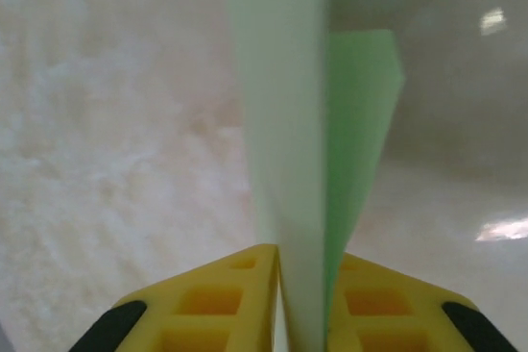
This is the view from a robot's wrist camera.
By how much, and which way, is the narrow pale green paper plane at pixel (288, 83) off to the side of the gripper? In mm, please. Answer: left: 2
What is the remaining forward travel for the fingers to reach the narrow pale green paper plane at pixel (288, 83)? In mm, please. Answer: 54
quick one: wrist camera frame, up or down for the fingers to point at the narrow pale green paper plane at pixel (288, 83) Answer: up
